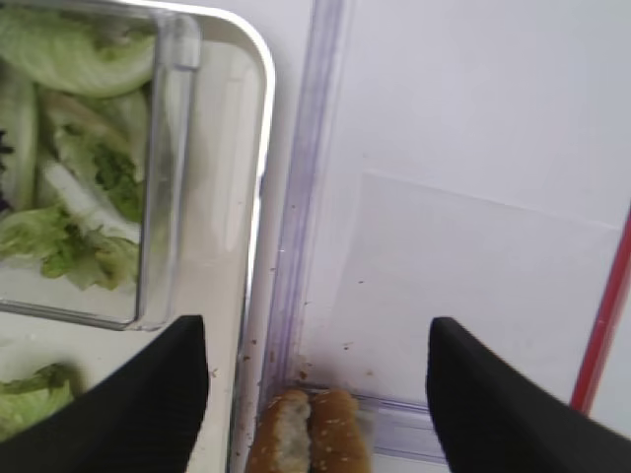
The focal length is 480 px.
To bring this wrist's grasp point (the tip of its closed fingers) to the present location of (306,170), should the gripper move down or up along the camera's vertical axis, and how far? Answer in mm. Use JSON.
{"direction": "up", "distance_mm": 59}

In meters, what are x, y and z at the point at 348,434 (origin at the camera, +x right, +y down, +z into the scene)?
(0.013, 0.094, 0.215)

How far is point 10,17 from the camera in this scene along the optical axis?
0.687ft

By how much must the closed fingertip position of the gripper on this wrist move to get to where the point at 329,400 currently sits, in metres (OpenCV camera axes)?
(0.006, 0.054, 0.116)

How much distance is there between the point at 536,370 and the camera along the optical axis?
0.860 feet

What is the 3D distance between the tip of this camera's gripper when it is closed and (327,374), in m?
0.163

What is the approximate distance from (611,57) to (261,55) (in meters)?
0.161

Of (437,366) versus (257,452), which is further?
(257,452)

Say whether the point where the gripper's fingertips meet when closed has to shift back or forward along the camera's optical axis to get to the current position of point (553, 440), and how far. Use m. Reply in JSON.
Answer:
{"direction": "back", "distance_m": 0.050}

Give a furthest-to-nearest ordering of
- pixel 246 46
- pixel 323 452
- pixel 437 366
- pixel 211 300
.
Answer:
1. pixel 211 300
2. pixel 246 46
3. pixel 323 452
4. pixel 437 366

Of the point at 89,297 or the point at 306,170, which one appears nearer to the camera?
the point at 306,170

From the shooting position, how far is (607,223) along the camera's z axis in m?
0.241

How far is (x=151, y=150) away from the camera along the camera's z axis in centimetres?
21.2

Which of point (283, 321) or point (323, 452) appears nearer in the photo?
point (323, 452)

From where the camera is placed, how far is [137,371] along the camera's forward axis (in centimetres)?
9.0

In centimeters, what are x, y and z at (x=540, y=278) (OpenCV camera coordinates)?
(11.5, 2.9, 25.0)

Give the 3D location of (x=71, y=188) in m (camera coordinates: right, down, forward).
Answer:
(-0.118, -0.016, 0.231)

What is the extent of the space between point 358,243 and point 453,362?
154mm

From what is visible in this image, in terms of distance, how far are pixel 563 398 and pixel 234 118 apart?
0.231 meters

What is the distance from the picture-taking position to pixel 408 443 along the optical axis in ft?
0.915

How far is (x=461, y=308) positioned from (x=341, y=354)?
0.070 m

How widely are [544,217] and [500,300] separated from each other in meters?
0.048

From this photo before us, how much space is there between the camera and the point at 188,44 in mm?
192

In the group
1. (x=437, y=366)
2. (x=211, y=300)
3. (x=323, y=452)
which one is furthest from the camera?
(x=211, y=300)

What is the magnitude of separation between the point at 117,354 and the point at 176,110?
14.9 cm

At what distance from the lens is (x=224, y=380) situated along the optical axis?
10.89 inches

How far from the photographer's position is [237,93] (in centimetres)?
23.8
